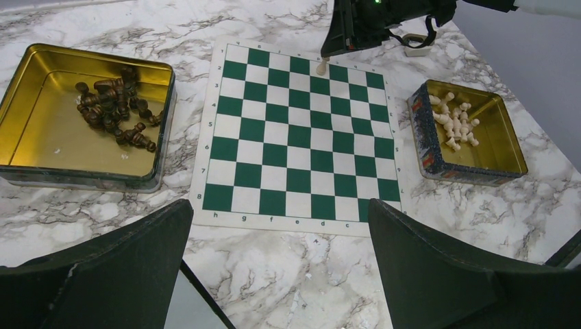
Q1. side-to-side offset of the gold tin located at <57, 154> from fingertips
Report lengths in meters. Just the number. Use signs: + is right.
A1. -0.29

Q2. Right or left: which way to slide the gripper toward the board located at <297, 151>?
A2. right

